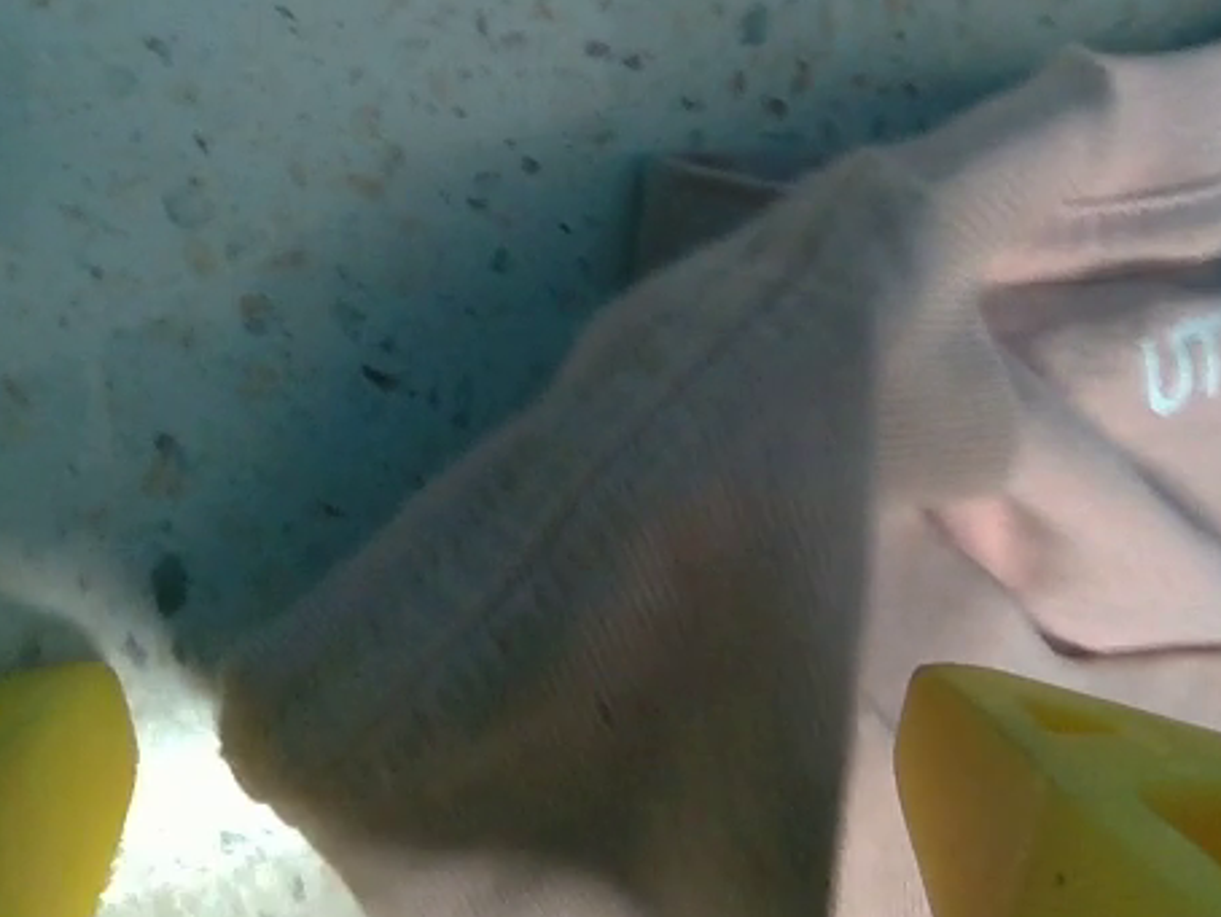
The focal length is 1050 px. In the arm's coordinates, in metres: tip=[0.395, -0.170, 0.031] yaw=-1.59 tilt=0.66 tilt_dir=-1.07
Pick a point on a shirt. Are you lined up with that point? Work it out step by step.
Shirt: at (708, 496)
Going straight down, the gripper lands at: (506, 716)
Offset right in the picture: about 0.009 m
Offset up in the picture: about 0.023 m
Picture right, in the arm's axes = (cos(yaw), sin(yaw)) = (cos(-1.59), sin(-1.59)) = (-0.019, -1.000)
Picture up, in the arm's axes = (-sin(yaw), cos(yaw)) = (1.000, -0.019)
Move = offset right * picture right + offset up * picture up = 0.009 * (-0.019, -1.000) + 0.023 * (1.000, -0.019) = (0.023, -0.009) m
Goal = tip + move = (0.395, -0.170) + (0.023, -0.009) = (0.418, -0.179) m
Distance to move = sqrt(0.023^2 + (-0.009)^2) = 0.025 m
Lined up (within 0.02 m)? 0.025 >= 0.02, so no
